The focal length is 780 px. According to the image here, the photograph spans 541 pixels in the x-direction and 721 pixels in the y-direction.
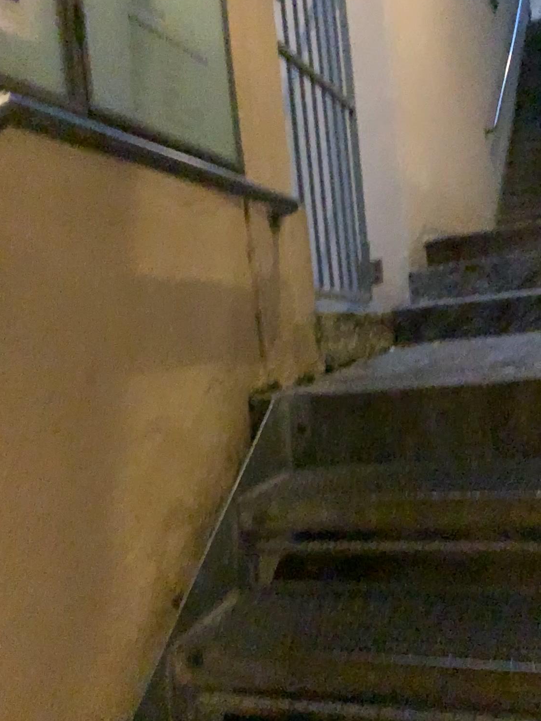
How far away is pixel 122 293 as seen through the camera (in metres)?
1.41

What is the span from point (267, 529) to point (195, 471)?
205 millimetres

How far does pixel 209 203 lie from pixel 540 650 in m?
1.14

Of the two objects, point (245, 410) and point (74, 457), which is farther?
point (245, 410)

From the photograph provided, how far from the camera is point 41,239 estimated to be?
120 centimetres

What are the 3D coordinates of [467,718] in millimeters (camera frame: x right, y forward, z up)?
(278, 1076, -506)

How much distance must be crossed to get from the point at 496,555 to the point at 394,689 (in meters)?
0.37

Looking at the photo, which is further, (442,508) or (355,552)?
(355,552)

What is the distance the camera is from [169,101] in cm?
162

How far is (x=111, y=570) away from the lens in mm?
1271

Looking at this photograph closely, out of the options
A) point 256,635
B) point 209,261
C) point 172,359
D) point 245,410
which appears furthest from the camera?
point 245,410

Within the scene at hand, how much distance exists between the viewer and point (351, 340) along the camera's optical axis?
2.67 m

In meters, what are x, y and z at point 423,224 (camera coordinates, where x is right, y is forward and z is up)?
(0.77, 3.90, 0.68)

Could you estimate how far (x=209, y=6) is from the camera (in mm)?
1841

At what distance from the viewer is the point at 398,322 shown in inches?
123

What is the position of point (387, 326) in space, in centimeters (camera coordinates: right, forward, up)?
(45, 298, 13)

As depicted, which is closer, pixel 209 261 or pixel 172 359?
pixel 172 359

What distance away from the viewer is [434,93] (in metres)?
4.49

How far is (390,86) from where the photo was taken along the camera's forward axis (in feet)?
12.1

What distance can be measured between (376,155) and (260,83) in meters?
1.63

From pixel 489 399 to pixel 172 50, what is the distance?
102 cm

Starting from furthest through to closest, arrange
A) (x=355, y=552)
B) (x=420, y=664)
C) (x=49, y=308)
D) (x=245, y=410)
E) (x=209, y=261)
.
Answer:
(x=245, y=410) → (x=209, y=261) → (x=355, y=552) → (x=49, y=308) → (x=420, y=664)

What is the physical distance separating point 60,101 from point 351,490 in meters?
0.87
